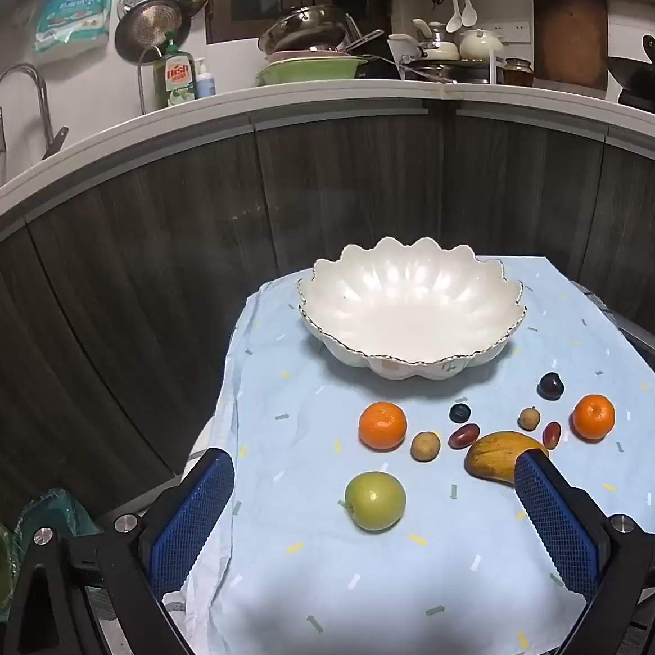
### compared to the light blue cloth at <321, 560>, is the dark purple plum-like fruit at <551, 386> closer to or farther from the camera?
Farther

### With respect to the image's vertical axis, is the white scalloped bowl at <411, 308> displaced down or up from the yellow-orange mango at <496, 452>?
Up

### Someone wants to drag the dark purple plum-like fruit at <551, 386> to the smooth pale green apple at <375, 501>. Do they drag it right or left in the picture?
Left

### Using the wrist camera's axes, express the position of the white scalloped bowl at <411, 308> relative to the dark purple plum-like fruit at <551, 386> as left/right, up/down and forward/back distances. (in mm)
Left: 143 millimetres, up: 101 millimetres, forward: 142 millimetres

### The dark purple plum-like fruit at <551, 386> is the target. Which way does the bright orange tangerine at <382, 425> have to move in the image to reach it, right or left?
Right

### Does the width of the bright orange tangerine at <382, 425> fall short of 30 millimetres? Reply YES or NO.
NO

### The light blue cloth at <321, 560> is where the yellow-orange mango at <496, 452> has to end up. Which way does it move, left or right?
Left

